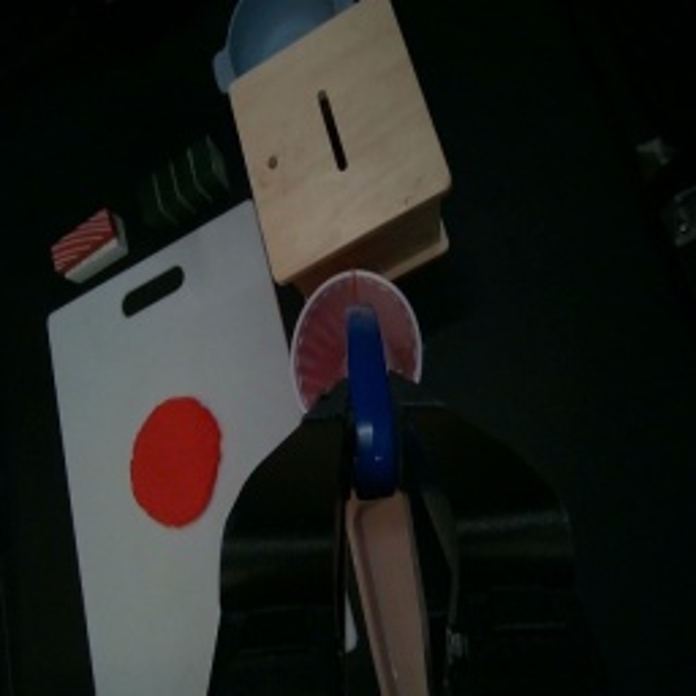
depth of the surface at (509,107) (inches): 17
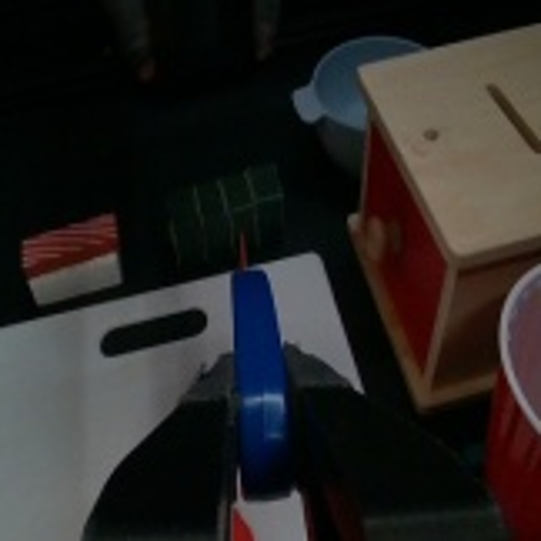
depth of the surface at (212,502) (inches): 3
